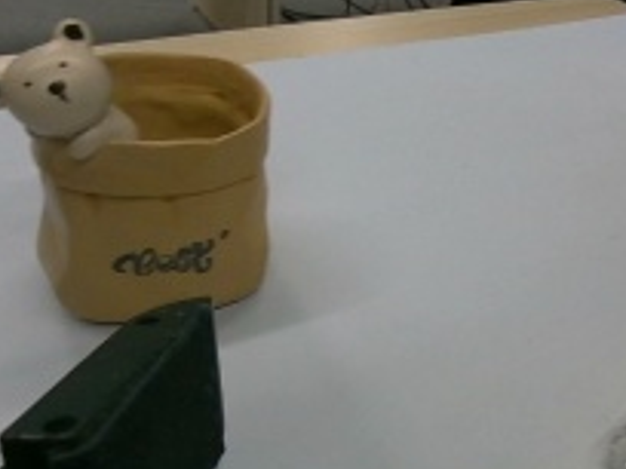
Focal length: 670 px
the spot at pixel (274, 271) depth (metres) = 0.28
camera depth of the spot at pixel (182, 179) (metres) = 0.22
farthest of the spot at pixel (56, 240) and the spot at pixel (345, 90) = spot at pixel (345, 90)
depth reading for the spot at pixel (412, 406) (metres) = 0.23
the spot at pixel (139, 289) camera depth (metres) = 0.24
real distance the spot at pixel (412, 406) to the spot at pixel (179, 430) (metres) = 0.16
